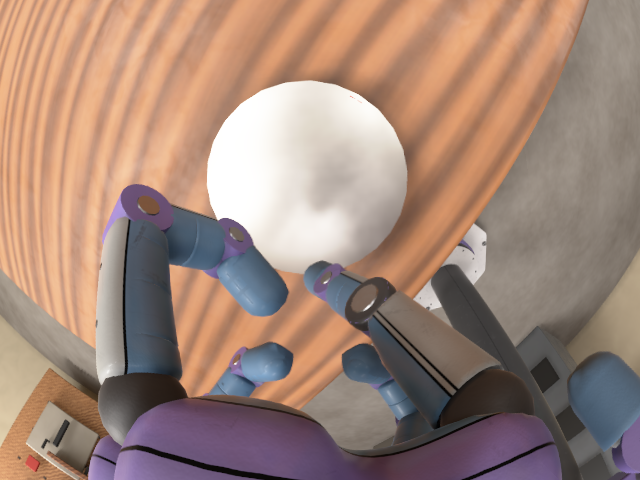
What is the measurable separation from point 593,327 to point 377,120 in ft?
9.170

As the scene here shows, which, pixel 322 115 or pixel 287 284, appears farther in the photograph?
pixel 287 284

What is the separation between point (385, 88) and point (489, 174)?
0.131 metres

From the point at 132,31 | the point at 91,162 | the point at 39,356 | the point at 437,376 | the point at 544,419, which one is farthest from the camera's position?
the point at 39,356

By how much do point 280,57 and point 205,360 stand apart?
1.285 feet

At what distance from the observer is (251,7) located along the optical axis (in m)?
0.161

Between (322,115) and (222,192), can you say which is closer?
(322,115)

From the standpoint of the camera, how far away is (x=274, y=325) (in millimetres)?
309

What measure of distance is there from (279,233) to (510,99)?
9.93 inches

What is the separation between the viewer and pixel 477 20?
0.514ft

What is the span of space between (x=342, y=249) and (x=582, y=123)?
157.9 centimetres

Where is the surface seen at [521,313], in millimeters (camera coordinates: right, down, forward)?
(1299, 474, 1356)

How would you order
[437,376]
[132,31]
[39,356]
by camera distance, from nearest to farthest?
[437,376] < [132,31] < [39,356]

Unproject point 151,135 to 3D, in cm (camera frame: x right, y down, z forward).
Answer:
(-16.0, -9.9, 20.9)

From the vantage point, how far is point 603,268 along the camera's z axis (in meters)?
1.220

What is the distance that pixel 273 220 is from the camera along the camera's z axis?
0.210 meters

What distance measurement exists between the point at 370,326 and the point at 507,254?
56.44 inches

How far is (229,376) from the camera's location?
0.140 m

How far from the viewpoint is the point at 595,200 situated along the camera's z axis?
0.997 m

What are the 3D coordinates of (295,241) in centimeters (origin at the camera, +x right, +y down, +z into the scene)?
(-2.0, 0.1, 21.8)

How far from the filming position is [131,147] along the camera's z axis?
0.698 ft

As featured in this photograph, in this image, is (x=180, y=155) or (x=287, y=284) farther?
(x=287, y=284)

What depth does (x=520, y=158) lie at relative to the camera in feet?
3.080
